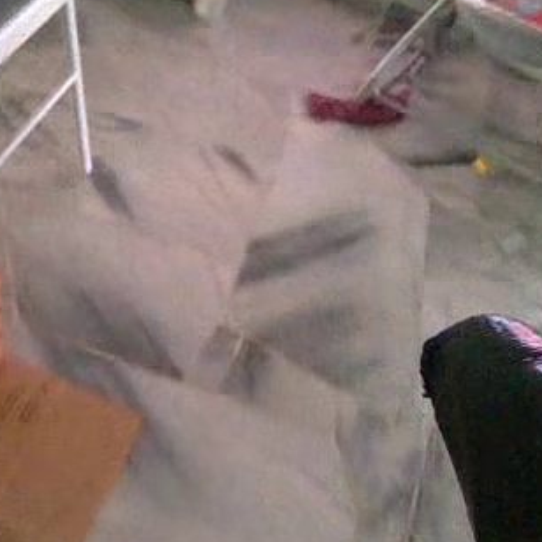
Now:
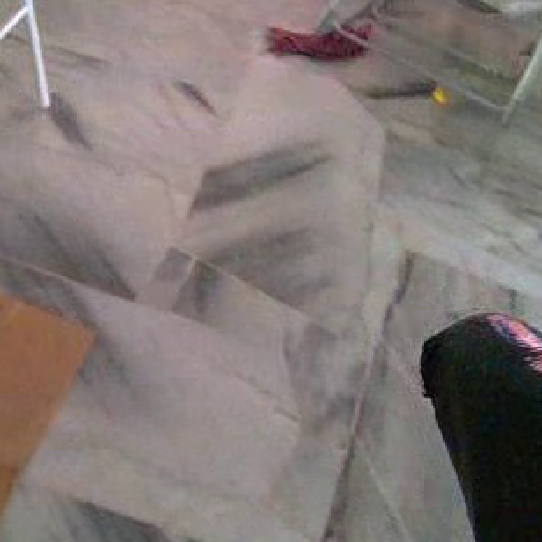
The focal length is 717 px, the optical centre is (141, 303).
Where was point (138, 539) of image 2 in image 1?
out of view
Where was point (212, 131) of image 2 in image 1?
[254, 199]
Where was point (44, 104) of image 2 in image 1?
[87, 170]
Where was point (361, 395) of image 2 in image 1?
[417, 486]
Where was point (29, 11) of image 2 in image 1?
[77, 79]
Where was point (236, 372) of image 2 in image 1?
[288, 460]
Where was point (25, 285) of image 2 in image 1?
[70, 364]
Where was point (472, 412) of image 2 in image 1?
on the gripper
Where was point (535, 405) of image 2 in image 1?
on the gripper
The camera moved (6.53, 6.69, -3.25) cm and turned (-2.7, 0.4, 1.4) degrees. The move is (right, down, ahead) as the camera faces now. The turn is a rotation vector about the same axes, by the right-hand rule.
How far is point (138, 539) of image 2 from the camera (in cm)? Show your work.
Match in image 1: out of view, so can't triangulate
Depth ≈ 87.0 cm
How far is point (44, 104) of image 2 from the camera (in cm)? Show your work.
Match in image 1: (87, 170)
Lens distortion: small
Corrected for the turn = (87, 170) rotated by (2.7, -0.4, -1.4) degrees = (78, 136)
Shift in x = 78 − 44 = 34 px
Pixels from centre = 78 − 141 = -63 px
Depth = (focal length × move right − pixels from centre × move ahead) ÷ shift = (717 × 6.53 − (-63) × (-3.25)) ÷ 34 = (4682.01 − 204.75) ÷ 34 = 4477.26 ÷ 34 = 131.7 cm
